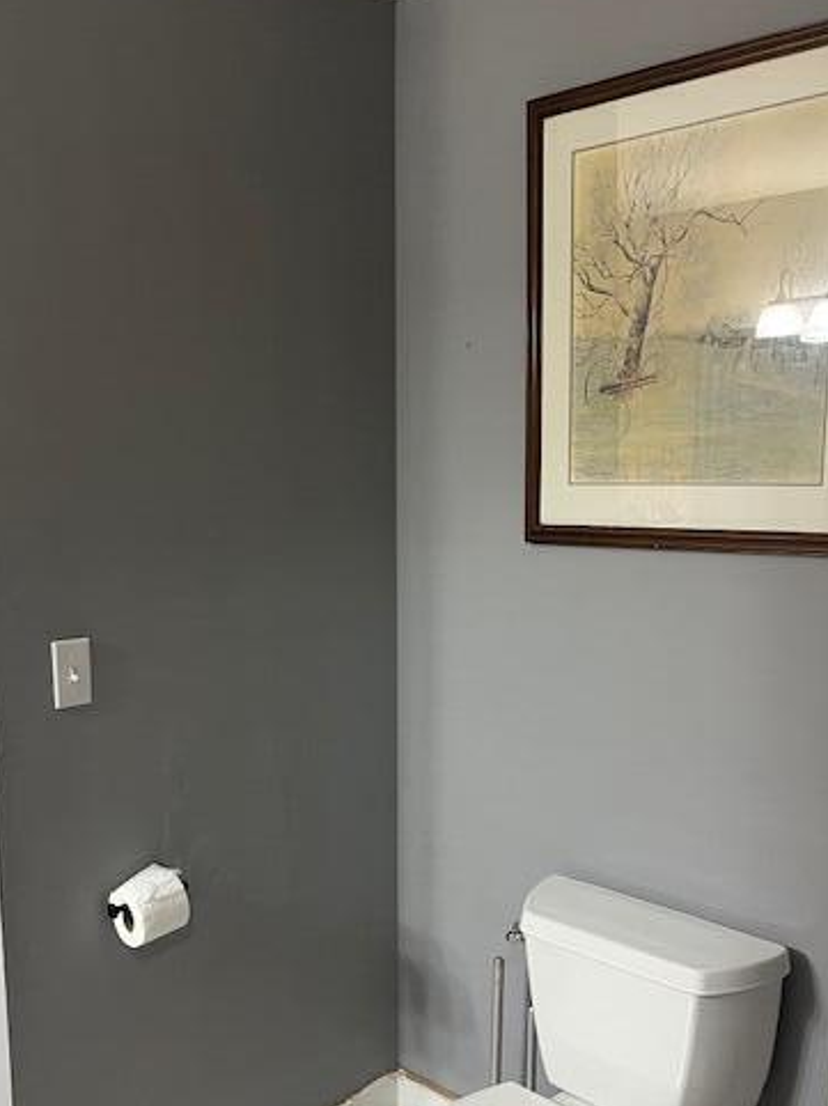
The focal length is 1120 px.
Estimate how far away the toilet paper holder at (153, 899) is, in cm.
197.2
